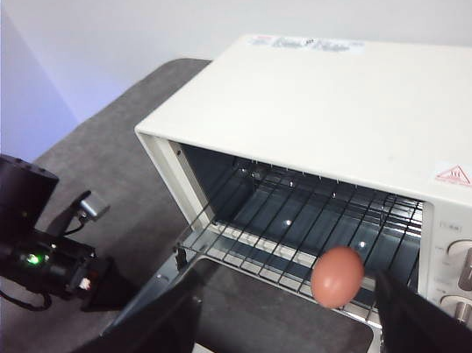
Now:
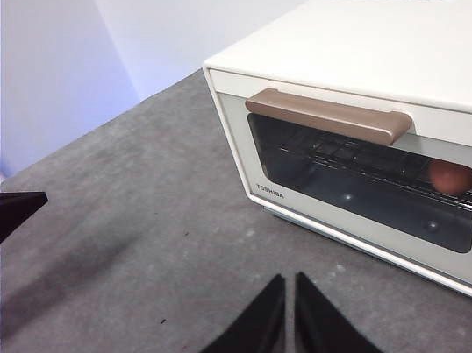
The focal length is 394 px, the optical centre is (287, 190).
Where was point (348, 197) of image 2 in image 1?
[287, 223]
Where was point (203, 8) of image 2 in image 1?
[126, 21]
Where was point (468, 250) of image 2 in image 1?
hidden
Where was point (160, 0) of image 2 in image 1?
[78, 13]
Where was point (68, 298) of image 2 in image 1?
out of view
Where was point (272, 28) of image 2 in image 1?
[198, 82]
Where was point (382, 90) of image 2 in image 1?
[300, 164]
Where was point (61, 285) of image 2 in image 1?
[24, 342]
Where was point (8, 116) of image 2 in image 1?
out of view
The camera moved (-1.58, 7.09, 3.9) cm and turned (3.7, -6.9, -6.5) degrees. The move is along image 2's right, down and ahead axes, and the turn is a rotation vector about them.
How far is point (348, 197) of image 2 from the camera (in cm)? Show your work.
Match in image 1: (287, 223)
Lens distortion: small
Corrected for the turn = (287, 223) rotated by (-3.7, 6.9, 6.5) degrees = (330, 252)
Disparity in y = 252 - 197 = 55 px
Pixels from centre = 252 - 190 = 62 px
Depth = (focal length · move down - pixels from centre · move ahead) / disparity = (394 · 7.09 - 62 · 3.9) / 55 = (2793.46 - 241.8) / 55 = 2551.66 / 55 = 46.4 cm
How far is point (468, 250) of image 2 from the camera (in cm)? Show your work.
Match in image 1: hidden, so can't triangulate
Depth ≈ 30.8 cm
